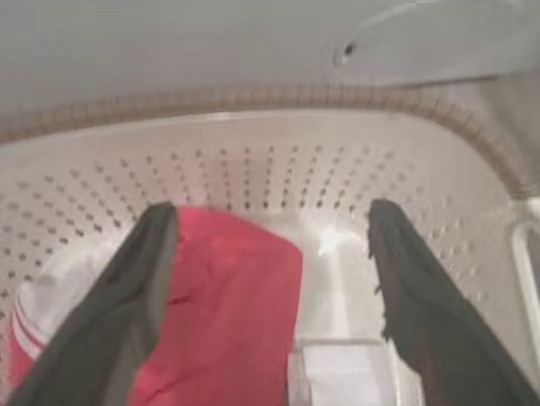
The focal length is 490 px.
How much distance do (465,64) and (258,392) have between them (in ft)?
0.756

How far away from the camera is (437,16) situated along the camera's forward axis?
0.782 feet

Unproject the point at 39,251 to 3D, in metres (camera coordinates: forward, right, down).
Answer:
(0.305, -0.138, 0.028)

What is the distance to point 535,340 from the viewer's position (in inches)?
8.28

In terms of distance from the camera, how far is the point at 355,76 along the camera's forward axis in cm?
29.4

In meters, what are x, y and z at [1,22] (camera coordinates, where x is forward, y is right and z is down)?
(0.204, -0.113, -0.076)

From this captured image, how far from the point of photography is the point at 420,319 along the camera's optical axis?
8.0 centimetres

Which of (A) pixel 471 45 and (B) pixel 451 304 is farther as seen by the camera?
(A) pixel 471 45

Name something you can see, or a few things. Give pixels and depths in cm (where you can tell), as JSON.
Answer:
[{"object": "red clothes", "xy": [230, 331], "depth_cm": 29.8}, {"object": "basket", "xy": [210, 103]}]

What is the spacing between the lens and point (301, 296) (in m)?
0.332

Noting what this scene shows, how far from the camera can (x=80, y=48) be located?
230mm

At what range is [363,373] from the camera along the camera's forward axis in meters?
0.301

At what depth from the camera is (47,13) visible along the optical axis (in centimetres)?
20.2

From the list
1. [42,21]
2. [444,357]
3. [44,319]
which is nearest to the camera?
[444,357]

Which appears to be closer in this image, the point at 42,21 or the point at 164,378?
the point at 42,21

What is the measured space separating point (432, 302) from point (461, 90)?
306 mm

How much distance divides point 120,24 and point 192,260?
15.3 centimetres

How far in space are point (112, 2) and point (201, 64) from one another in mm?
66
